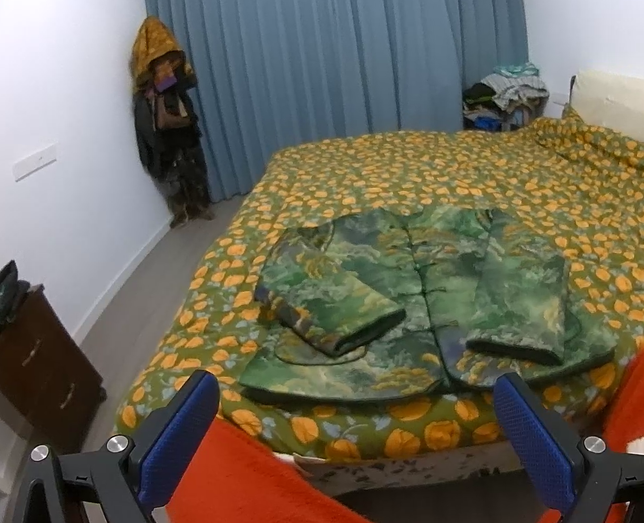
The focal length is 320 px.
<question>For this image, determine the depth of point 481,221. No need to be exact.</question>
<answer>71 centimetres</answer>
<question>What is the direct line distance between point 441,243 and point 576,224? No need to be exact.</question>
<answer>45 centimetres</answer>
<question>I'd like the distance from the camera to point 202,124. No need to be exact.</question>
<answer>236 centimetres</answer>
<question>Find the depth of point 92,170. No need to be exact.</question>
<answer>164 centimetres</answer>
